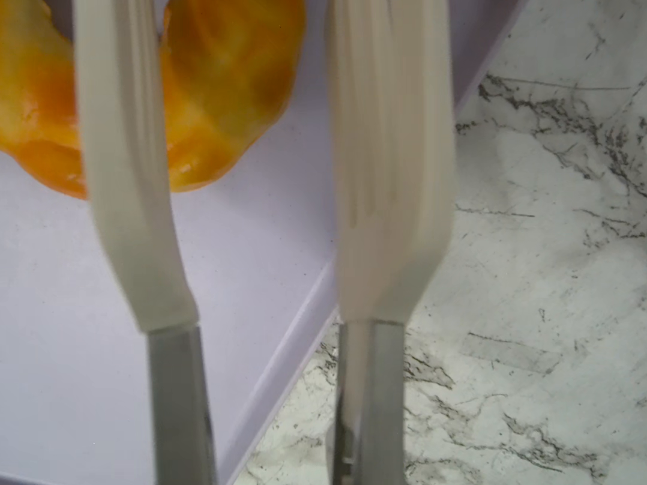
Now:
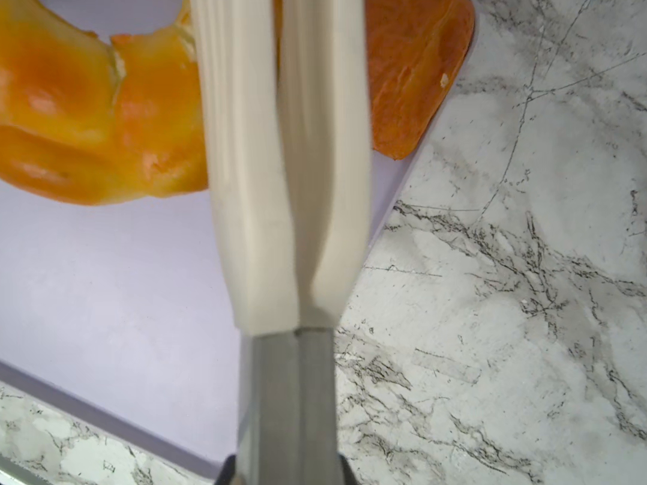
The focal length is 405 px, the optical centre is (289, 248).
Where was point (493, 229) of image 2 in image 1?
[643, 127]
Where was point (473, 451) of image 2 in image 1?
[525, 452]
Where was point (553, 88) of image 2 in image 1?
out of view
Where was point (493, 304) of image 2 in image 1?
[607, 259]
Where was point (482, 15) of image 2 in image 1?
out of view
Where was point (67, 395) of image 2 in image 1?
out of view
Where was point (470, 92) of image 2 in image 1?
out of view
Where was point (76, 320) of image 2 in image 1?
out of view
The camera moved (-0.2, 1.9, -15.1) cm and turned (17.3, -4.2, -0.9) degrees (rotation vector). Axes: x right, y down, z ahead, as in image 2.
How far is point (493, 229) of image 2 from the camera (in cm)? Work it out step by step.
Match in image 1: (643, 127)
Lens distortion: small, but non-square pixels can throw off triangulation
Depth ≈ 30.7 cm
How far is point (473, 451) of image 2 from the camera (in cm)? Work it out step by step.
Match in image 1: (525, 452)
Lens distortion: small, but non-square pixels can throw off triangulation
Depth ≈ 32.8 cm
